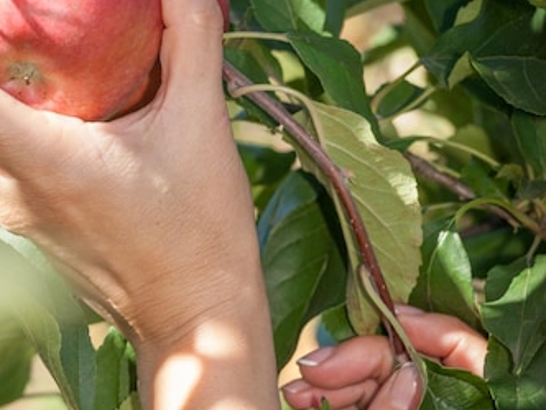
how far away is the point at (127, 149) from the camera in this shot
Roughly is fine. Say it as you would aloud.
Fifty-six centimetres.
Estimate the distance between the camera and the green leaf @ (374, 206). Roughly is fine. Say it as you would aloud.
Sixty-two centimetres.
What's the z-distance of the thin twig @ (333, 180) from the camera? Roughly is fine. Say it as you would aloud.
Sixty-two centimetres.
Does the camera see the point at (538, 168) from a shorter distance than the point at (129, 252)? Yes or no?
No.
